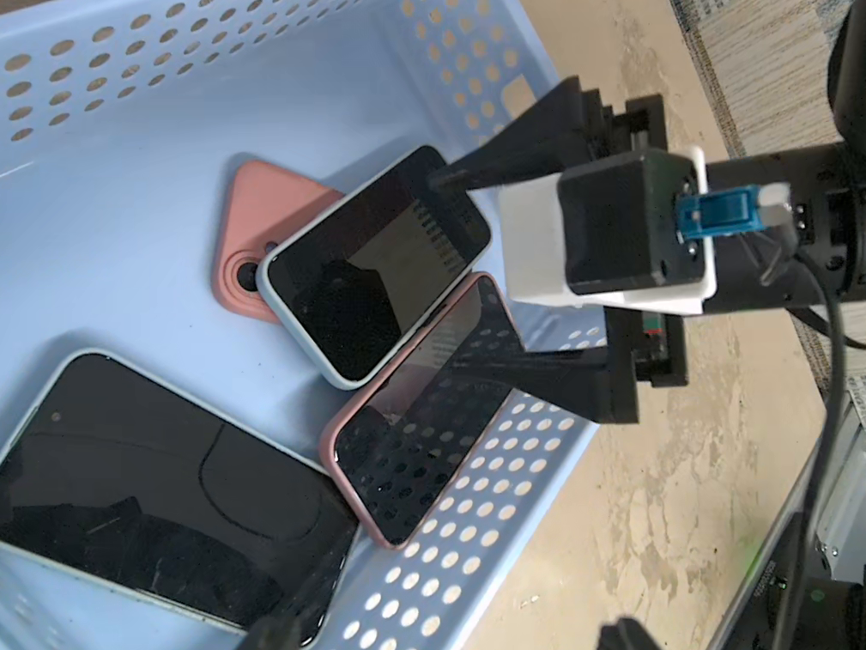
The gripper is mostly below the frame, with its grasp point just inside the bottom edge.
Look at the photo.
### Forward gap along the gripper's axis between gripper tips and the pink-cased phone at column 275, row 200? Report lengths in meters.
0.218 m.

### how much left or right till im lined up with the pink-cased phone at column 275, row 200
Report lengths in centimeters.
Left by 8.8 cm.

